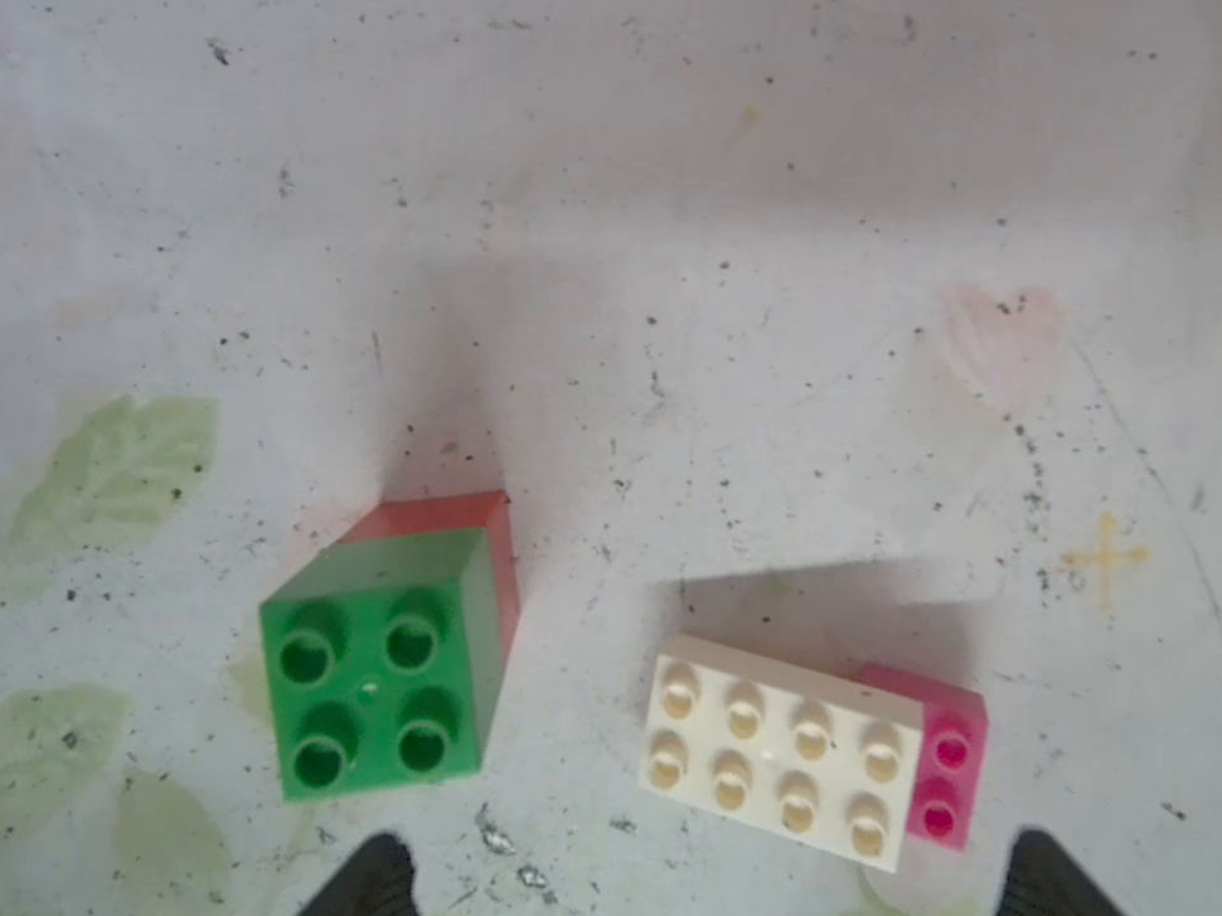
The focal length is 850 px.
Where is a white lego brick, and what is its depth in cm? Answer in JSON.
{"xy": [775, 745], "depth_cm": 20.1}
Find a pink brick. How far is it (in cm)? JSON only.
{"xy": [951, 708], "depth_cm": 21.0}
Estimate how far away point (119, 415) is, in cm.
20.5
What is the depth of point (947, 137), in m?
0.225
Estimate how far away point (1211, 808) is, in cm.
24.9
